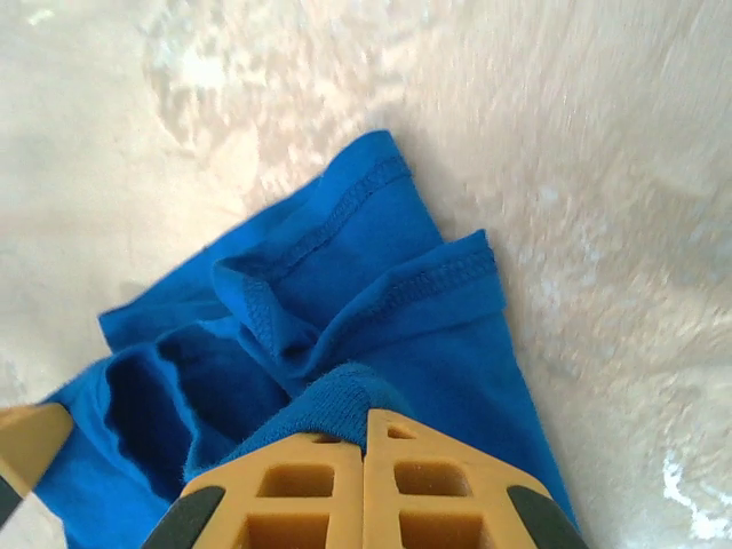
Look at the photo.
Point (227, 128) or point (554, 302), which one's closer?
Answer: point (554, 302)
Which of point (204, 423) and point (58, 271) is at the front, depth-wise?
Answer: point (204, 423)
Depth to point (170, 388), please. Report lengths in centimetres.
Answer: 19.7
